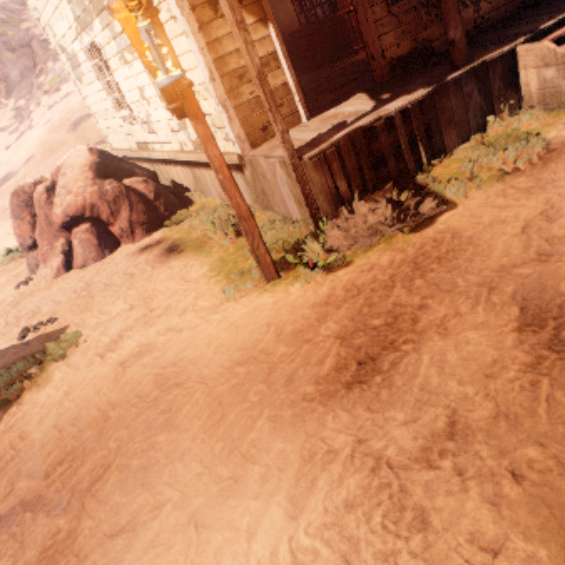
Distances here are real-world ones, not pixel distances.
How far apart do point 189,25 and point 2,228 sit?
1381 cm

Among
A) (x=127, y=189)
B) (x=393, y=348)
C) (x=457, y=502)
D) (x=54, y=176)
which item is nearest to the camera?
(x=457, y=502)

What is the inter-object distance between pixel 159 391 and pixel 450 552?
3611 millimetres

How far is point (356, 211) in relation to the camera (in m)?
6.62

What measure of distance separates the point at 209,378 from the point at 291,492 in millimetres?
2071

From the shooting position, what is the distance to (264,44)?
874 centimetres

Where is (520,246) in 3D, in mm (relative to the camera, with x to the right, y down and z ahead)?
(2322, -335, 5097)

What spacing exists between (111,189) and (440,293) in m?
7.99

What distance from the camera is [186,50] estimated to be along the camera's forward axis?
28.4 ft

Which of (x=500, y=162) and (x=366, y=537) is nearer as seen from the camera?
(x=366, y=537)

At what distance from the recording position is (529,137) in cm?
745

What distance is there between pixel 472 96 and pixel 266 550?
734 cm

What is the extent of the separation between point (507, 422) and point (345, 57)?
1354 centimetres

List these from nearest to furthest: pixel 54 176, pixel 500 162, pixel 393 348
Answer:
pixel 393 348, pixel 500 162, pixel 54 176

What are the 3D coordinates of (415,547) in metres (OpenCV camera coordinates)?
(0.72, 1.45, 2.66)

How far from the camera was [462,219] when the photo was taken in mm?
6155

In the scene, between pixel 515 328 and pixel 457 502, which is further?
pixel 515 328

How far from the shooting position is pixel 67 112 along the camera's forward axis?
89.0 feet

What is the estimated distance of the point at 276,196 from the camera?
28.1ft

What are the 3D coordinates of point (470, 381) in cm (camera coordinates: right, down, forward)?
(137, 72, 368)

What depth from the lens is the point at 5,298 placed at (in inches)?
453

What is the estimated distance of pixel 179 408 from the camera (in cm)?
500

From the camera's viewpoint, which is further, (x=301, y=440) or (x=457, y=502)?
(x=301, y=440)
